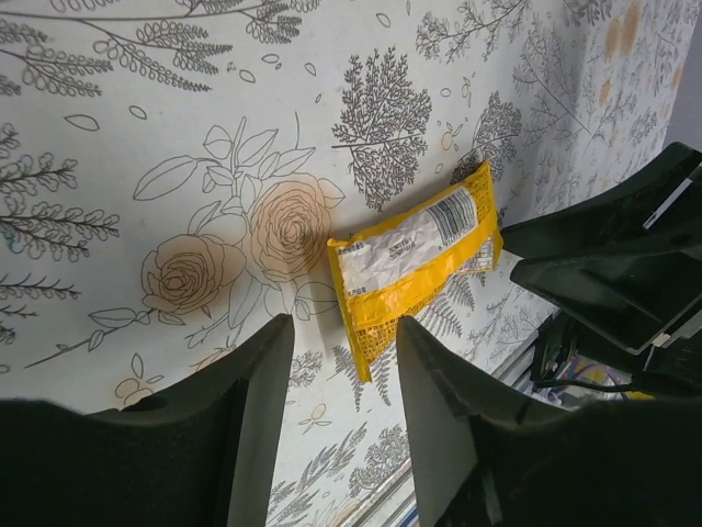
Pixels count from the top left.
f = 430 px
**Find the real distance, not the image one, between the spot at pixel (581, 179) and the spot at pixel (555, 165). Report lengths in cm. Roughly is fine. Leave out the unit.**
7

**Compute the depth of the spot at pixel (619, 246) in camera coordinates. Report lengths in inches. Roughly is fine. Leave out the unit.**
9

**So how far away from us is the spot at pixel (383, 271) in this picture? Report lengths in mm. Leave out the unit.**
171

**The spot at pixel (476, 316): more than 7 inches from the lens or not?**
Yep.

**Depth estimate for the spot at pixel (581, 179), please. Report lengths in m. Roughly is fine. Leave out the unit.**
0.37

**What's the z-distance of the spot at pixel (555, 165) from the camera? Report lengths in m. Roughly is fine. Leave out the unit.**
0.31

